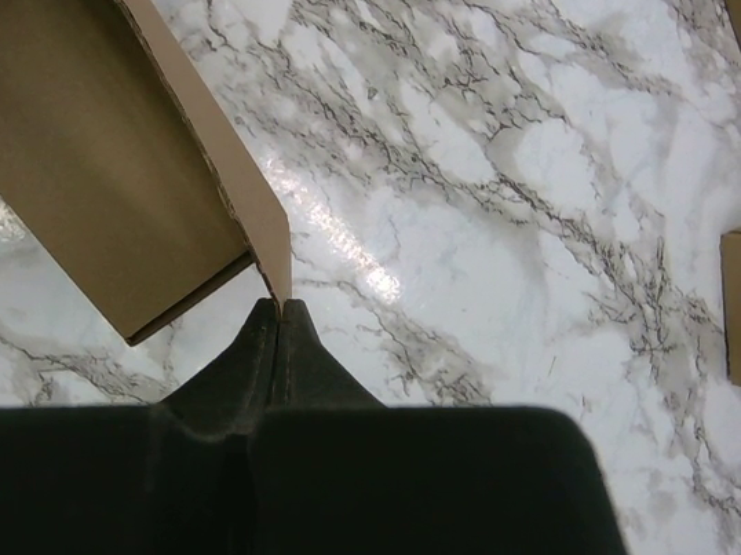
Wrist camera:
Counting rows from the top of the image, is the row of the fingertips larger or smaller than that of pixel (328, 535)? The row number is smaller for the fingertips.
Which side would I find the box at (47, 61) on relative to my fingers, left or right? Left for the box at (47, 61).
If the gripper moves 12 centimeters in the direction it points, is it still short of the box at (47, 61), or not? no
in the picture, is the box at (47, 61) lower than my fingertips No.
